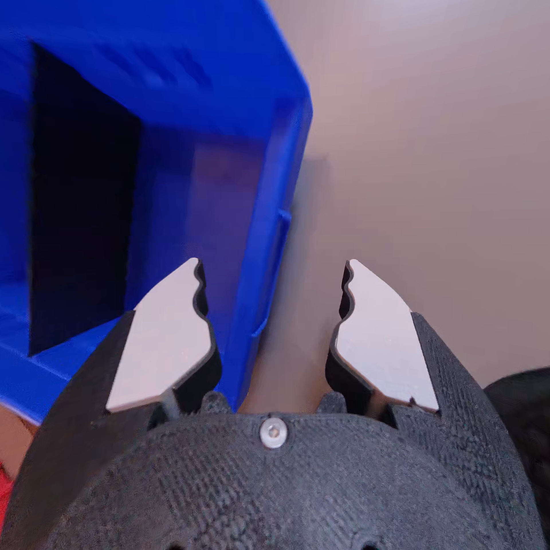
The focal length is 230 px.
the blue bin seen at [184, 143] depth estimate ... 19 cm
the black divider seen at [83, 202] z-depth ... 17 cm
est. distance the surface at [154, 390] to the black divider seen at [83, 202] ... 17 cm
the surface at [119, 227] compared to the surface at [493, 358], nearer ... the surface at [493, 358]
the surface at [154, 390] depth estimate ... 6 cm
